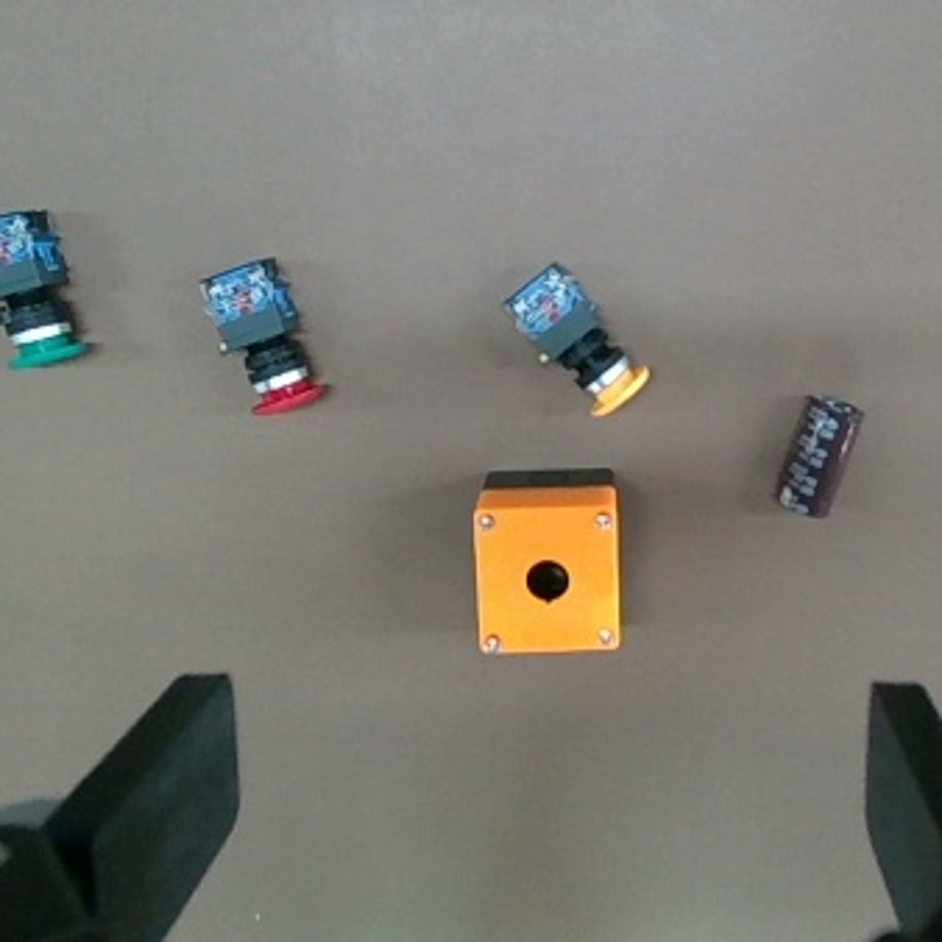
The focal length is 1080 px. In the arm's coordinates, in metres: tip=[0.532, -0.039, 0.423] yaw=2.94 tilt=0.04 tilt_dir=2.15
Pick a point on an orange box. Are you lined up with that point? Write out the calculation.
Orange box: at (544, 522)
Where the gripper would land: (585, 321)
Offset right in the picture ~ -0.022 m
Offset up in the picture ~ -0.097 m
Picture right, in the arm's axes = (cos(yaw), sin(yaw)) = (cos(2.94), sin(2.94)) = (-0.980, 0.200)
Picture up, in the arm's axes = (-sin(yaw), cos(yaw)) = (-0.200, -0.980)
Move = offset right * picture right + offset up * picture up = -0.022 * (-0.980, 0.200) + (-0.097) * (-0.200, -0.980) = (0.041, 0.091) m
Target = tip + move = (0.532, -0.039) + (0.041, 0.091) = (0.573, 0.052) m
Length of the move = sqrt(0.041**2 + 0.091**2) = 0.100 m
Lined up (within 0.02 m)? 0.100 >= 0.02, so no
